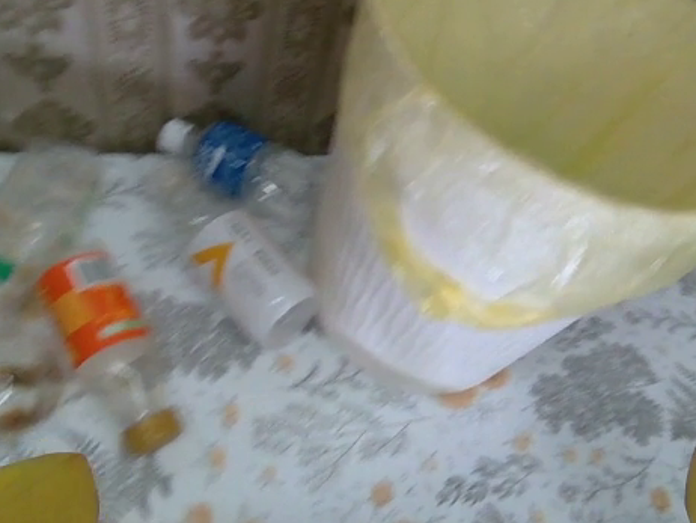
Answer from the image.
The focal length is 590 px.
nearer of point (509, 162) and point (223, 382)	point (509, 162)
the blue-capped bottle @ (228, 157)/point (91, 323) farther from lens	blue-capped bottle @ (228, 157)
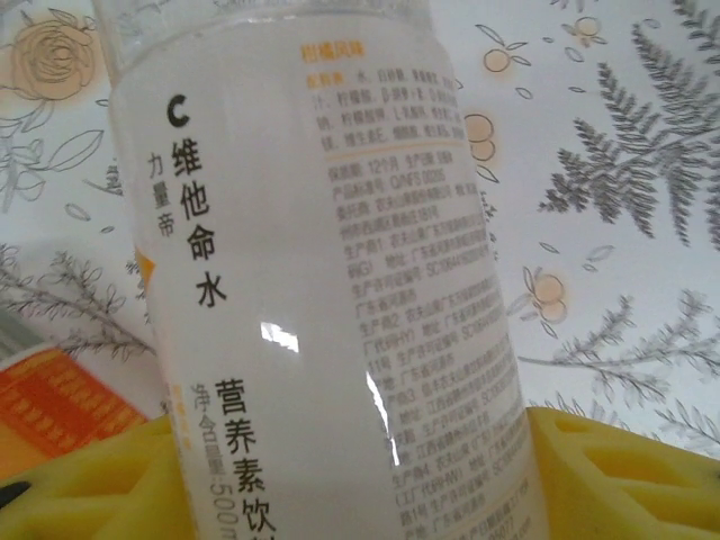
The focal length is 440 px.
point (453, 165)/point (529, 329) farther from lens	point (529, 329)
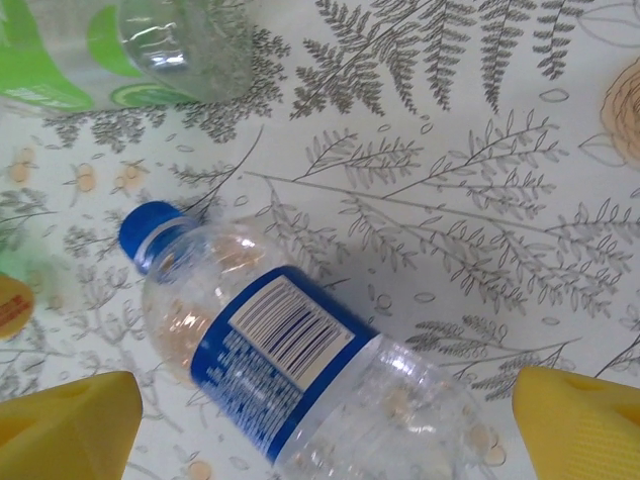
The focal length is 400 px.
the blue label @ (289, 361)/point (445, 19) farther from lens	point (445, 19)
